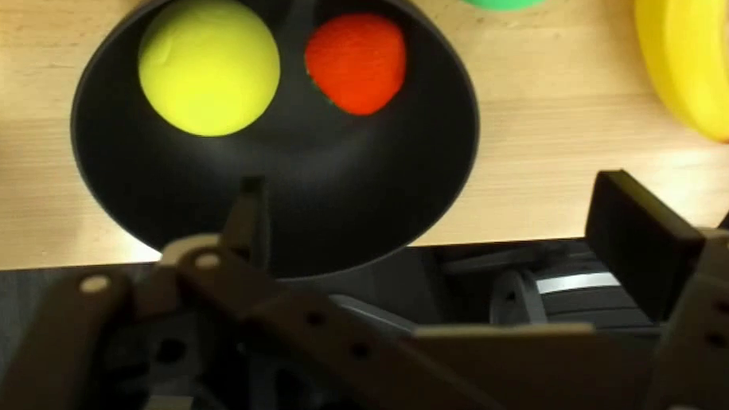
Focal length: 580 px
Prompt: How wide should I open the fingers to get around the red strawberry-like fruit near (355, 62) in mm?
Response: 45

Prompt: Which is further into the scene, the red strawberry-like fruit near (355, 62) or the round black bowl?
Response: round black bowl

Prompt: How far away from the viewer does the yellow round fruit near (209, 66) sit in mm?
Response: 229

